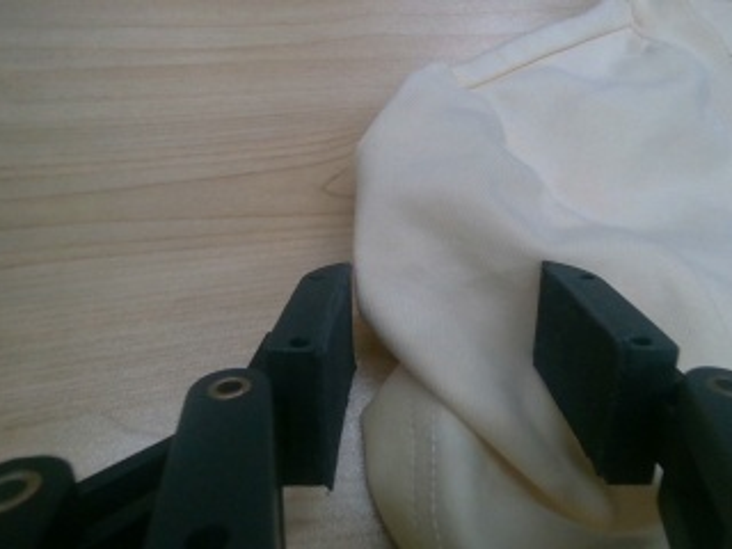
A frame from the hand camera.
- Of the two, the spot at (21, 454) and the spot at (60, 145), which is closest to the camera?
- the spot at (21, 454)
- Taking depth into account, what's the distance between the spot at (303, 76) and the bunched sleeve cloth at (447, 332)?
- approx. 10.4 cm
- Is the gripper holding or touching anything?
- Its open jaws are on either side of a fold of pale fabric, and the right jaw appears to be touching it, but it isn't clearly gripped.
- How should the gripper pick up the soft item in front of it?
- Close the jaws gently on a fold and lift slowly so it doesn't slip or snag.
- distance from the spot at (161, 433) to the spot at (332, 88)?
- approx. 11.0 cm
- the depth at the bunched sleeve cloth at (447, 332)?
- approx. 9.3 cm
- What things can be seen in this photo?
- A cream-coloured piece of stitched cloth, a light wood-grain surface and the dark jaws of a gripper.
